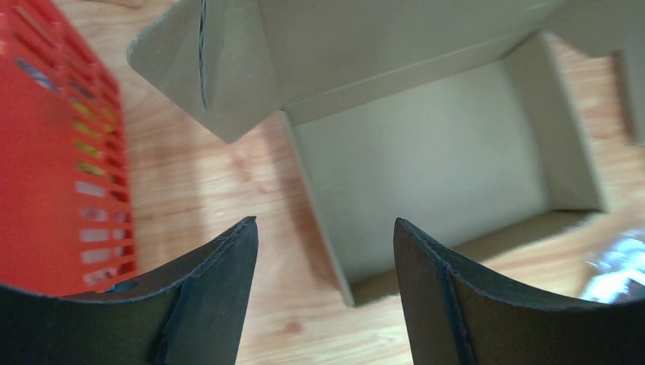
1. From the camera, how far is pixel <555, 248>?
37.3 centimetres
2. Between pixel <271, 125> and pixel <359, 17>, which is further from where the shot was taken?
pixel <271, 125>
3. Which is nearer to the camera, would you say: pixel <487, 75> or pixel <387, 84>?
pixel <387, 84>
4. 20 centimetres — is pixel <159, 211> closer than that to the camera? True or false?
false
